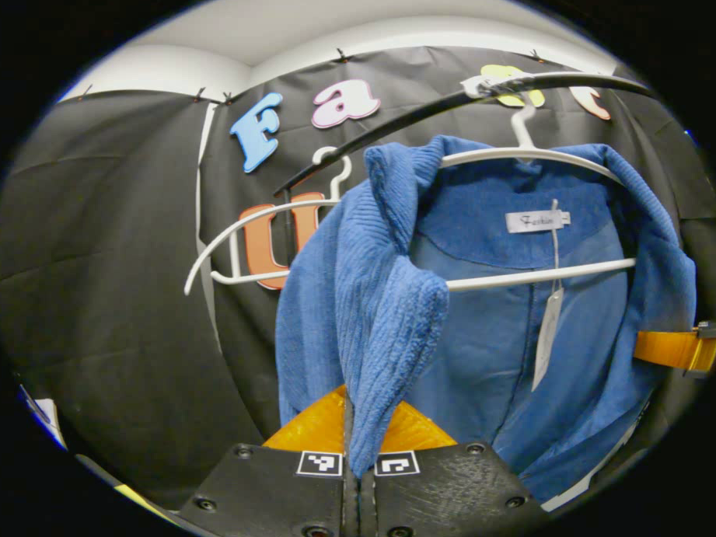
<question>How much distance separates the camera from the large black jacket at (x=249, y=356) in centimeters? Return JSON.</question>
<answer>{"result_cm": null}</answer>
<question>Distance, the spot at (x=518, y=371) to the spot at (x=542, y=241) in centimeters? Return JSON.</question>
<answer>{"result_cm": 11.0}</answer>
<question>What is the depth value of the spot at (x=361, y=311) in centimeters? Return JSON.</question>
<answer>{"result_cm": 10.1}</answer>
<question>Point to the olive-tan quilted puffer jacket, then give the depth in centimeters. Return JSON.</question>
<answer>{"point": null, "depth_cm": null}</answer>
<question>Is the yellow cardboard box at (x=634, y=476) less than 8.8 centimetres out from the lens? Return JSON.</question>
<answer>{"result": null}</answer>
